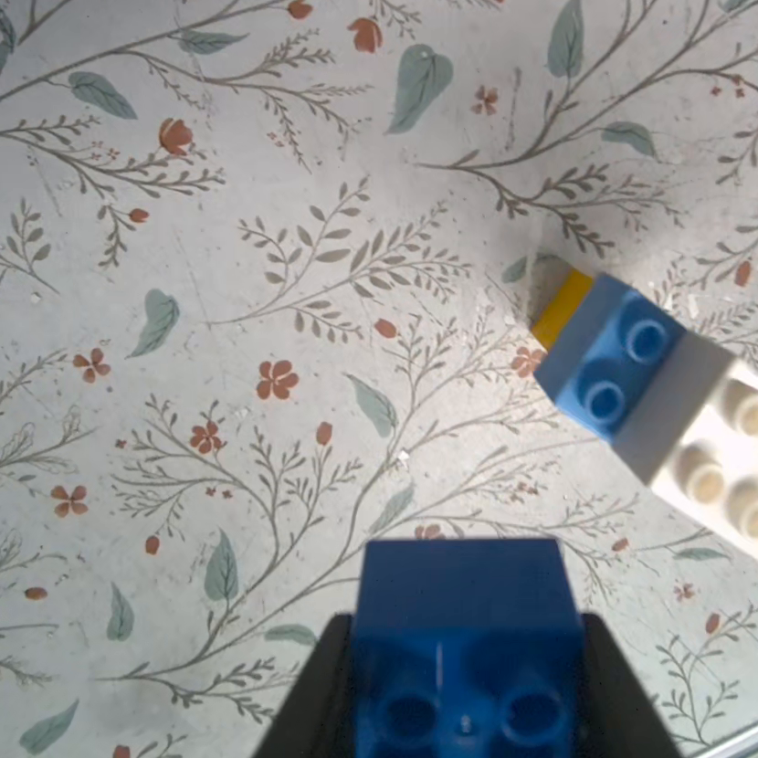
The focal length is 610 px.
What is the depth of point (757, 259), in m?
0.270
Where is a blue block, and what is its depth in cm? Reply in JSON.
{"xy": [469, 623], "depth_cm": 7.9}
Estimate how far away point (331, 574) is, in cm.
27.1
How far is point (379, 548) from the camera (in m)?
0.092
